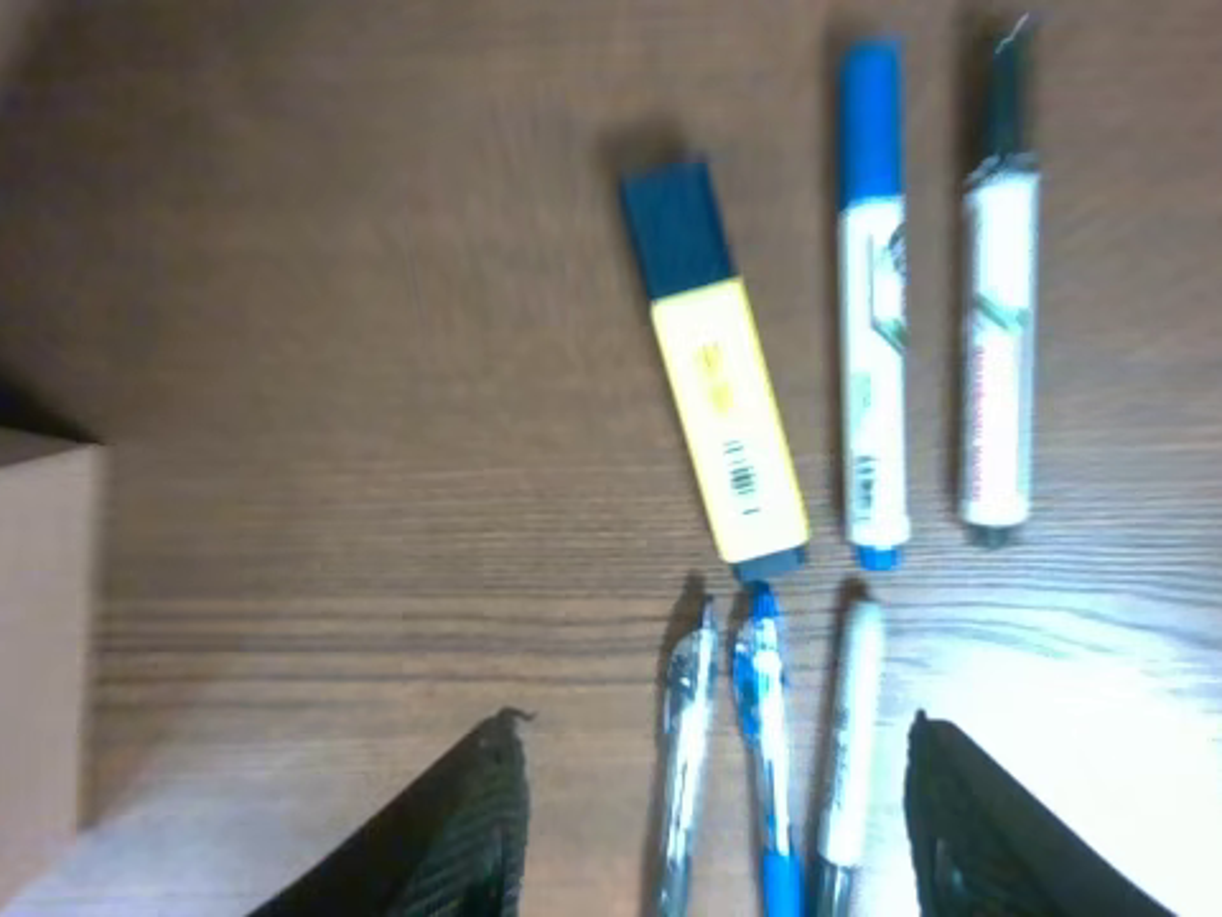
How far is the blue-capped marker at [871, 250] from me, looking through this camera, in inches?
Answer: Approximately 8.5 in.
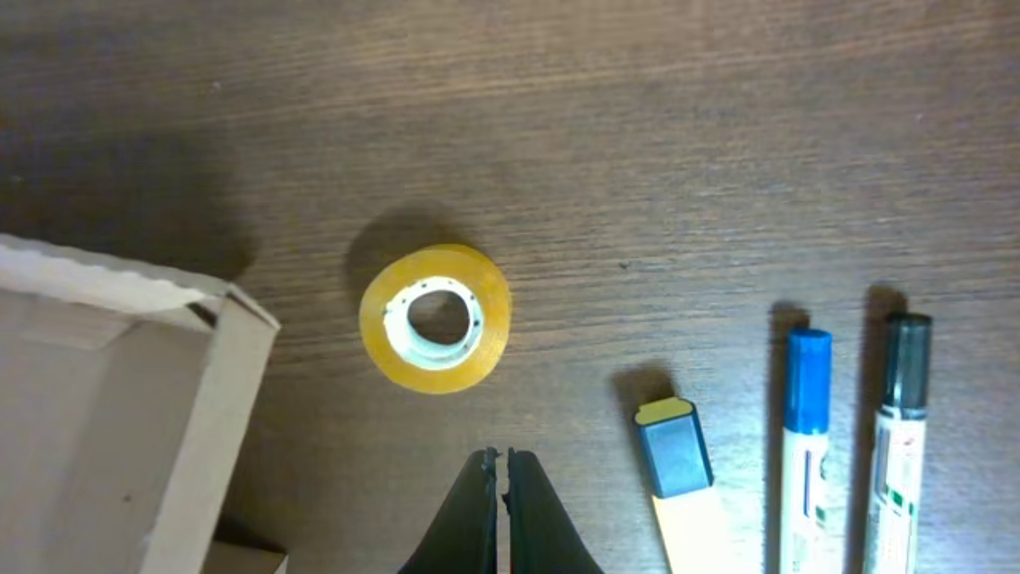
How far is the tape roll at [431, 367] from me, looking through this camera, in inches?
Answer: Approximately 7.6 in.
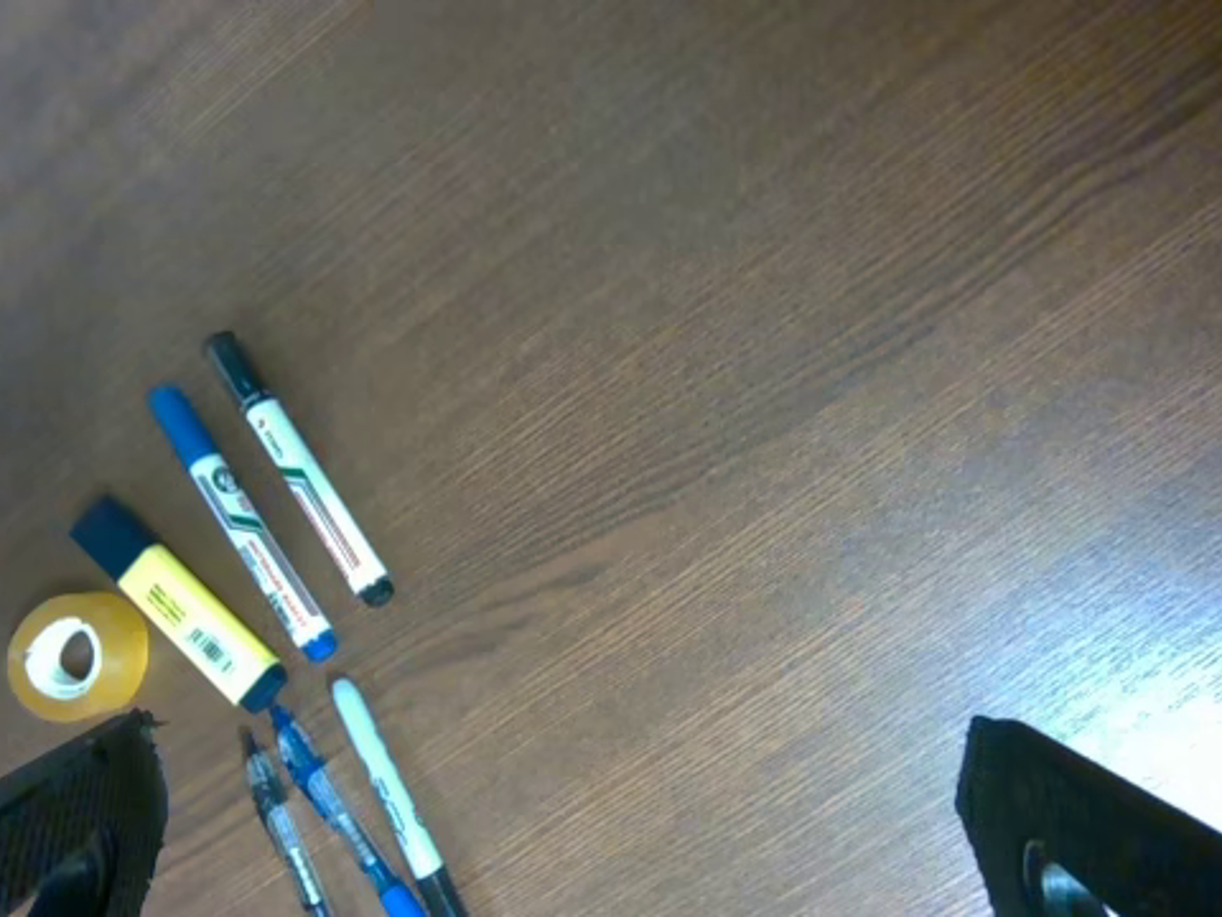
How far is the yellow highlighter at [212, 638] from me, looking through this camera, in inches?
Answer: Approximately 13.7 in.
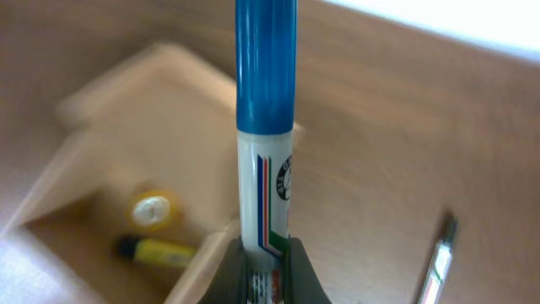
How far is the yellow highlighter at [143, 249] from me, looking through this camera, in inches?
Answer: Approximately 14.4 in.
